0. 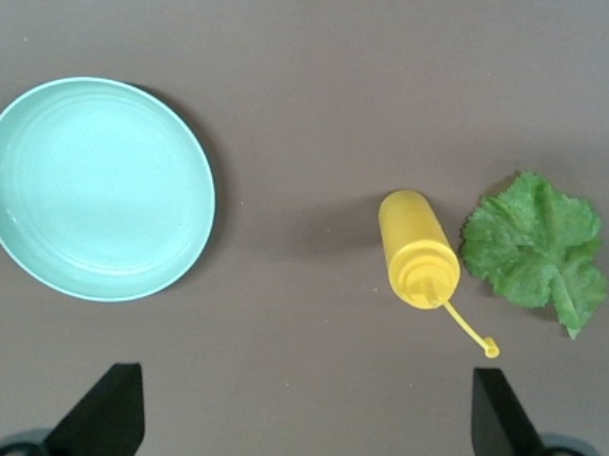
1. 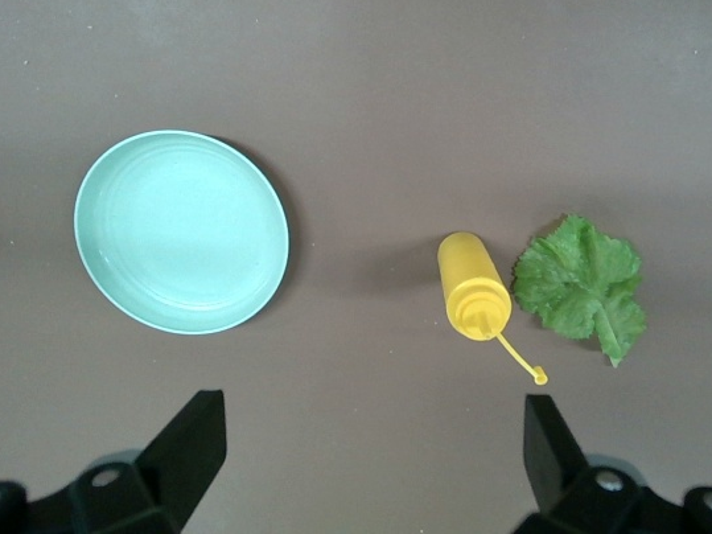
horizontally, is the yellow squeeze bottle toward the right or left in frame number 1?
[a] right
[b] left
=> a
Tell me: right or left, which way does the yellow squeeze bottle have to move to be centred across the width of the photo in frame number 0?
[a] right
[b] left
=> b
